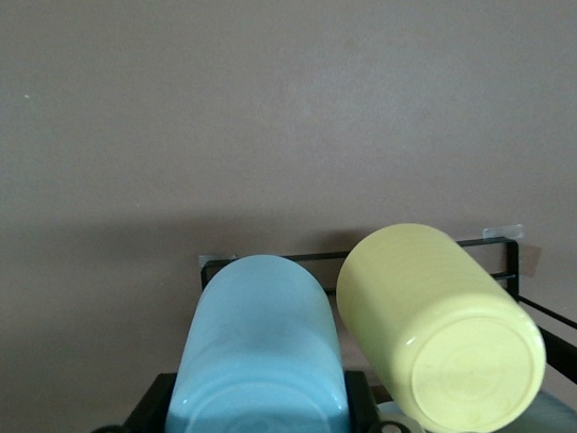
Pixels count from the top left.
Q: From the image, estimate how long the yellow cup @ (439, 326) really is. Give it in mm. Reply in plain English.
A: Best guess, 96 mm.
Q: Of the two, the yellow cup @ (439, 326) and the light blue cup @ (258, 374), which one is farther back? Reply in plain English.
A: The yellow cup is further.
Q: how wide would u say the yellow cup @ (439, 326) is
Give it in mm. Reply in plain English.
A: I'd estimate 58 mm.
